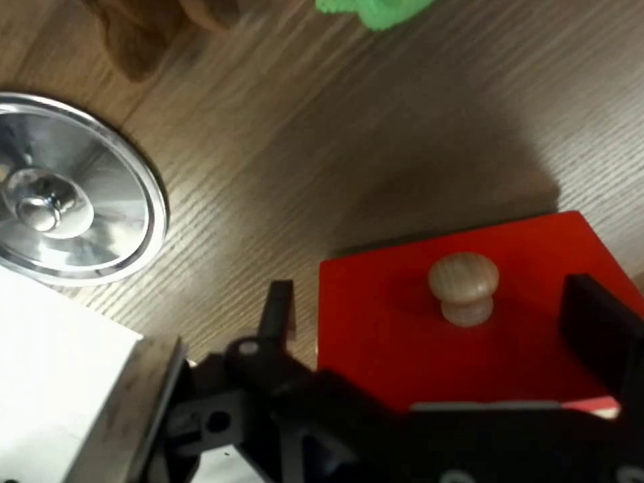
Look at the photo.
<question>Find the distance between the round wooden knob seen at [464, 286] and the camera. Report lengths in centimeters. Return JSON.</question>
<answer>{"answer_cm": 16.5}</answer>
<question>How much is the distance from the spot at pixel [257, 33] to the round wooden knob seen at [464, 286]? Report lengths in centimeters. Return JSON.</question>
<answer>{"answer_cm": 11.2}</answer>
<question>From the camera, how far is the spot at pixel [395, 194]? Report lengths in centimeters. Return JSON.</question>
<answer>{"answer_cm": 21.1}</answer>
